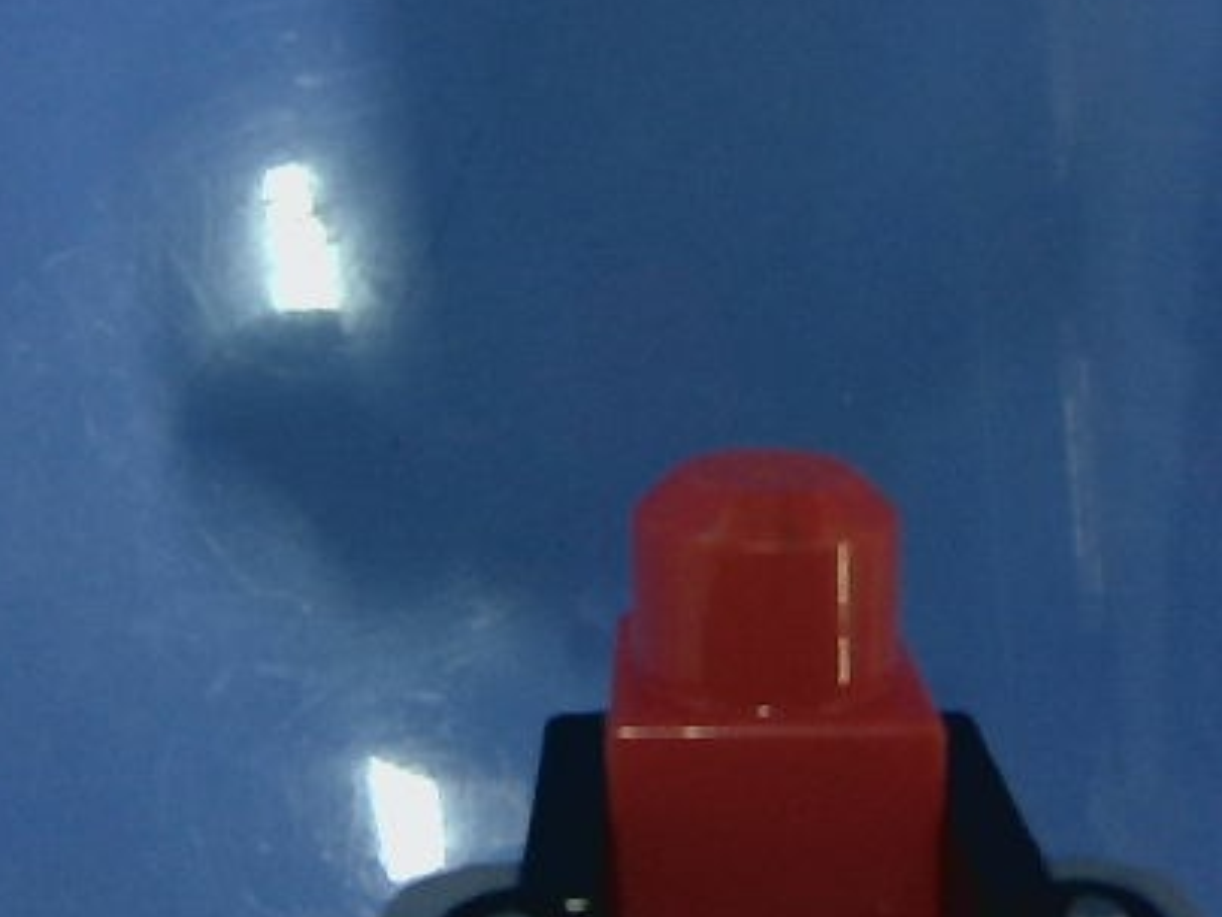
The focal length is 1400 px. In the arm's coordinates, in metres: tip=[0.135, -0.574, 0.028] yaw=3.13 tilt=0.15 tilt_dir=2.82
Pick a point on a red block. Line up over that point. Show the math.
Red block: pixel (769, 776)
Where the gripper would land: (707, 677)
Gap right in the picture ~ -0.004 m
Gap up in the picture ~ 0.018 m, ignoring height (the point only appears below the landing spot because of the viewpoint)
Picture right, in the arm's axes = (cos(yaw), sin(yaw)) = (cos(3.13), sin(3.13)) = (-1.000, 0.012)
Picture up, in the arm's axes = (-sin(yaw), cos(yaw)) = (-0.012, -1.000)
Move = gap right * picture right + gap up * picture up = -0.004 * (-1.000, 0.012) + 0.018 * (-0.012, -1.000) = (0.004, -0.018) m
Target = tip + move = (0.135, -0.574) + (0.004, -0.018) = (0.139, -0.592) m
Length of the move = sqrt(0.004**2 + (-0.018)**2) = 0.018 m
Lined up to begin with (within 0.02 m)? 0.018 < 0.02, so yes
